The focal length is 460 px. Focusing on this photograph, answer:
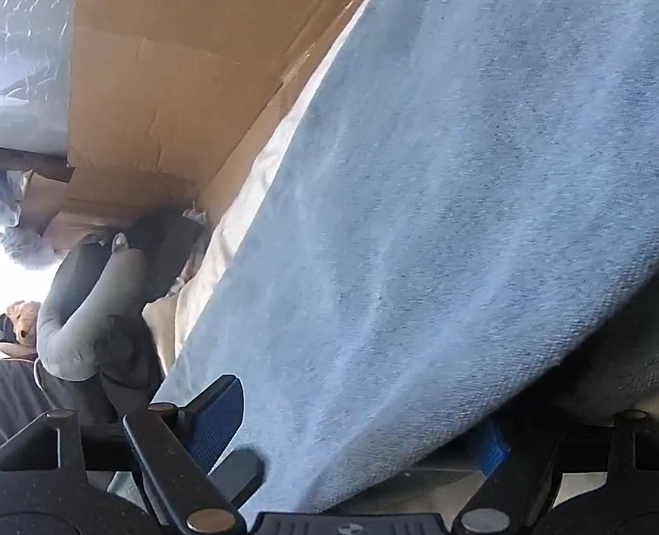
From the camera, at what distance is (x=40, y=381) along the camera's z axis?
0.706 metres

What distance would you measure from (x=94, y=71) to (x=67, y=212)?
0.361 m

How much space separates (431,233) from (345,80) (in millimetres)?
135

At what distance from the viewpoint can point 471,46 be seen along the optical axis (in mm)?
162

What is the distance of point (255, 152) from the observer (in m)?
0.486

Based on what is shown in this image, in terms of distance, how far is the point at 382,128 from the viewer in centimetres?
22.4

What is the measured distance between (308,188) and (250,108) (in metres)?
0.244

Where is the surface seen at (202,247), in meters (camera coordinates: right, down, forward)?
(-0.175, -0.029, 0.636)

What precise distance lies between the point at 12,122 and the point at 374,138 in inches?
22.72

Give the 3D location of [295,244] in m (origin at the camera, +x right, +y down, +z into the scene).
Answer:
(-0.021, -0.015, 0.292)

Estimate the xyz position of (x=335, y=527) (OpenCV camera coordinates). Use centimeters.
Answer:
(0.0, 3.5, 5.6)

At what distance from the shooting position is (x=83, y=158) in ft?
1.951

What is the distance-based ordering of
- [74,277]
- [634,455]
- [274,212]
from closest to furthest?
[634,455]
[274,212]
[74,277]

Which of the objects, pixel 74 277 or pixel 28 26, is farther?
pixel 74 277

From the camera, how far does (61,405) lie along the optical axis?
0.709 m

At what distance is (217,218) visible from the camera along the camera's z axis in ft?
1.982

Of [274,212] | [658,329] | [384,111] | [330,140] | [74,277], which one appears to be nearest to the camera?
[658,329]

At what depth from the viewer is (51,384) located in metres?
0.720

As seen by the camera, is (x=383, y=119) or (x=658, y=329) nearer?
(x=658, y=329)

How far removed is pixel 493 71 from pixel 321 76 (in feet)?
0.597

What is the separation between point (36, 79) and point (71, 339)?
373mm

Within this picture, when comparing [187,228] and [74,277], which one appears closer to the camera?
[187,228]

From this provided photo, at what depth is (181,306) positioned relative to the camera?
57.5cm
